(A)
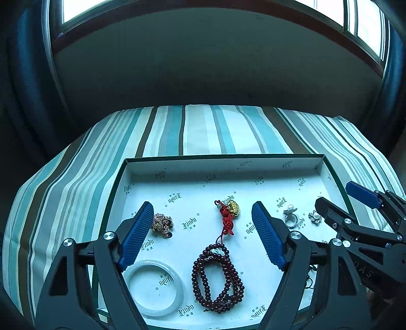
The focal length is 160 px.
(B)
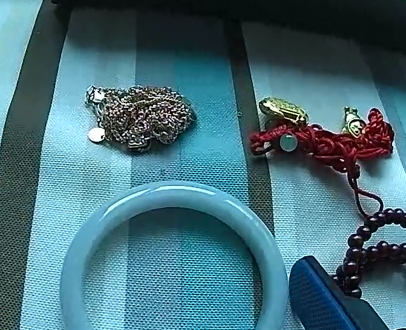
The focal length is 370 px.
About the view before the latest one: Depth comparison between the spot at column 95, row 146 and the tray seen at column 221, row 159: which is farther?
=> the spot at column 95, row 146
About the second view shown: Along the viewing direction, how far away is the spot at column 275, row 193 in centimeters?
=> about 13.1 centimetres
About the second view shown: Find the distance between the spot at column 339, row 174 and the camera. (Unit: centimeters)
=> about 13.8 centimetres
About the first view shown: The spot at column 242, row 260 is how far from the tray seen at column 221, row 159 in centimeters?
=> about 13.4 centimetres
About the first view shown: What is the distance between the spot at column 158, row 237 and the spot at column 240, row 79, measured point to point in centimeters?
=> about 62.7 centimetres
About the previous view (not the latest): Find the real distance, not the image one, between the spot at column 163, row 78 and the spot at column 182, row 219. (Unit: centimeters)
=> about 56.3 centimetres
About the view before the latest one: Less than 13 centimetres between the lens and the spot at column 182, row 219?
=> no
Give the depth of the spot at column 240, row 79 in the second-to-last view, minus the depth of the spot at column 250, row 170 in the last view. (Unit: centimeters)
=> 43.3 centimetres
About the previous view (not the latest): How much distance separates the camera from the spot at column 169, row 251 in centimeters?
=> about 15.7 centimetres
